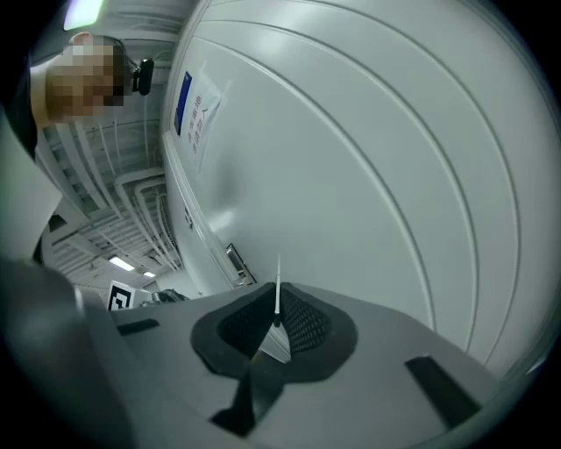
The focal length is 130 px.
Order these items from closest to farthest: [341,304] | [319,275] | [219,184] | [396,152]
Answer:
1. [341,304]
2. [396,152]
3. [319,275]
4. [219,184]

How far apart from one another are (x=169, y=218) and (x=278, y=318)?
101.67 inches

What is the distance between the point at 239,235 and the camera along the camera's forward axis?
393 mm

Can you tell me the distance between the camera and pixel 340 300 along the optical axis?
69 millimetres

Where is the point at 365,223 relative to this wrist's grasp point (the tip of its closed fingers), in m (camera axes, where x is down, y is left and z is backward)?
(-0.051, -0.121, -0.059)

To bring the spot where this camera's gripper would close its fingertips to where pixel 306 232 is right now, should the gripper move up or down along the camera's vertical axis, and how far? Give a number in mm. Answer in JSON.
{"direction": "up", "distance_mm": 33}

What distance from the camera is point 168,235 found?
2215 mm

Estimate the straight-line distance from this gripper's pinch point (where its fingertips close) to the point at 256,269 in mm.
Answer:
323

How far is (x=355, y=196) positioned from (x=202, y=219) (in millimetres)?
634

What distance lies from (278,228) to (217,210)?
277 millimetres

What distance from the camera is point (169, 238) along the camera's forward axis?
7.577ft

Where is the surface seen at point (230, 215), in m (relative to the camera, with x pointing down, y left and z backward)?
(-0.020, 0.155, -0.386)

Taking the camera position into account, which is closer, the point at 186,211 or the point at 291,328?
the point at 291,328

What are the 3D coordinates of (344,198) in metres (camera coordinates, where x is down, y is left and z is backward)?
(-0.032, -0.086, -0.173)

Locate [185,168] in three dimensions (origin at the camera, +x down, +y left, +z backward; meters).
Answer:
(-0.267, 0.486, -0.554)

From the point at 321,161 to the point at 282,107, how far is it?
0.113 meters

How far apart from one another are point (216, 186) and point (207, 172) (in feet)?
0.250

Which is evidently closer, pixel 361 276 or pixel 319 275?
pixel 361 276

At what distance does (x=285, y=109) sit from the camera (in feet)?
0.569

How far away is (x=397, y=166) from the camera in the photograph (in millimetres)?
118

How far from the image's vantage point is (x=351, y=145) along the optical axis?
0.142m

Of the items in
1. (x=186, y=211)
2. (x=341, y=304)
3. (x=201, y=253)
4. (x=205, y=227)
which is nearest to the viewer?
(x=341, y=304)

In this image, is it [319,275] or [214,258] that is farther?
[214,258]

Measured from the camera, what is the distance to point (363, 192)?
0.506 ft

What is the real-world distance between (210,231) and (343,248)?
0.559 m

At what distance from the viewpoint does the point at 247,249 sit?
0.394 meters

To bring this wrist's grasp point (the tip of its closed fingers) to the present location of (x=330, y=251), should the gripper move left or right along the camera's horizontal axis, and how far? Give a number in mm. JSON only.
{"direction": "right", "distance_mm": 88}
